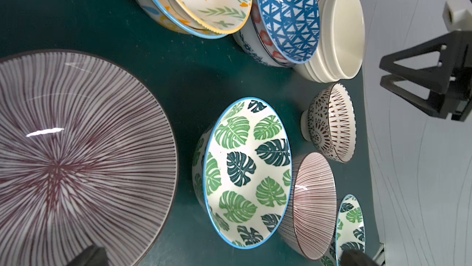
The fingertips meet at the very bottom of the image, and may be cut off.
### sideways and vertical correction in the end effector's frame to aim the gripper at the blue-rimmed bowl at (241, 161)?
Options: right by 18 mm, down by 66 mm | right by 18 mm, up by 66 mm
right by 18 mm, down by 66 mm

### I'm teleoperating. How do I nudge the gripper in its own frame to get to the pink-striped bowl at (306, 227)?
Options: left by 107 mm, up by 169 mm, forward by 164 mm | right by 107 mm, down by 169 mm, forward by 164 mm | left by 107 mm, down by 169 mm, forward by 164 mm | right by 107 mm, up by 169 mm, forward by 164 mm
right by 107 mm, down by 169 mm, forward by 164 mm

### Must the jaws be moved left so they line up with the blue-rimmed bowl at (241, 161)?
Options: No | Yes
No

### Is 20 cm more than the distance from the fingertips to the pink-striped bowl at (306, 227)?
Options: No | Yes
No

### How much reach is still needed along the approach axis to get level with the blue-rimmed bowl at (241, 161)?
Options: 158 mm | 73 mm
158 mm

